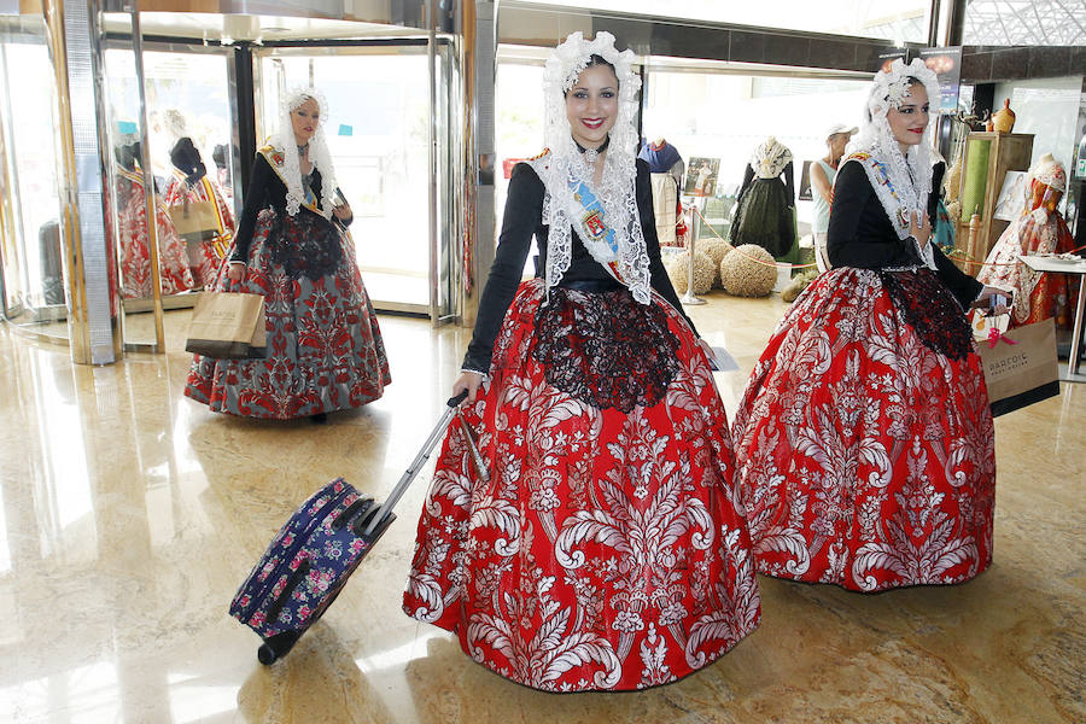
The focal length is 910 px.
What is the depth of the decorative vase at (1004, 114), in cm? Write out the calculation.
Opposite edges: (1009, 99), (998, 133)
Physical span ~ 29.4 cm
Span in the image = sqrt((1009 - 998)**2 + (133 - 99)**2) = 36 px
Distance = focal length * physical span / span in the image = 910 * 29.4 / 36 = 743.2 cm
